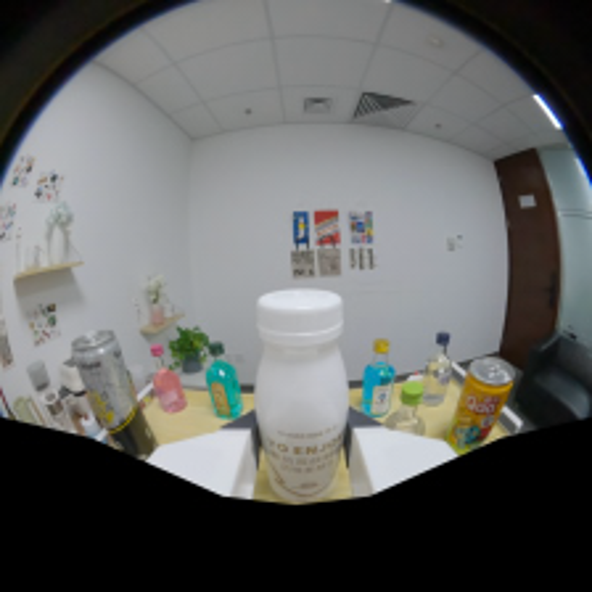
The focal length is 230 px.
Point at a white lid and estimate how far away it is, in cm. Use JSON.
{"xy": [286, 318], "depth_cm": 7.9}
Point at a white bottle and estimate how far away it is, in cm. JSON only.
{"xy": [299, 389], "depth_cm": 8.5}
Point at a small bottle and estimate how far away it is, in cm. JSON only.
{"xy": [379, 376], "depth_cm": 24.0}
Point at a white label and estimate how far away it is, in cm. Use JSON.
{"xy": [381, 395], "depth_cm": 23.8}
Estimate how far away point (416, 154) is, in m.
1.718
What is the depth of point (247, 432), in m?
0.093
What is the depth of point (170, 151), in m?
1.411
